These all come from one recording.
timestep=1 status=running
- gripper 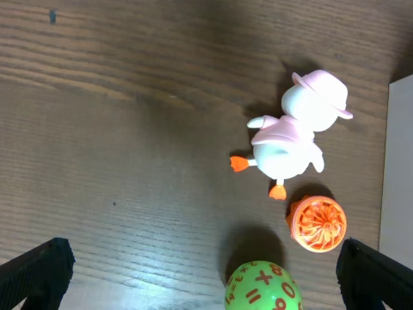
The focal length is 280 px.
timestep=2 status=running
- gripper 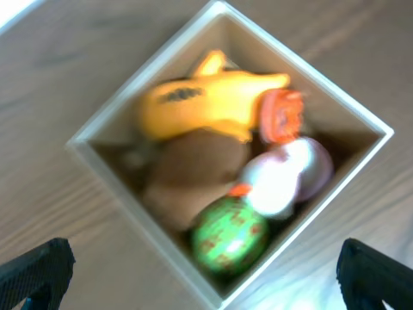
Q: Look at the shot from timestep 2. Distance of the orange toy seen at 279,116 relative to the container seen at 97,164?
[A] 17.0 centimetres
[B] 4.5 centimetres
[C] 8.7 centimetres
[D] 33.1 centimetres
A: A
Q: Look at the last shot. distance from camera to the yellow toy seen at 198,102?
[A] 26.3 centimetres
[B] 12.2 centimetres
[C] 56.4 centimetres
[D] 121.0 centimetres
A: A
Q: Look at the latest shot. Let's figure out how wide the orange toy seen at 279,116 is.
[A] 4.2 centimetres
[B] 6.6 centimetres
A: A
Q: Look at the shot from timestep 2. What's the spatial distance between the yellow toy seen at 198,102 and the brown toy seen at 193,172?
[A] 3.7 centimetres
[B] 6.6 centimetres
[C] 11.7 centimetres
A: B
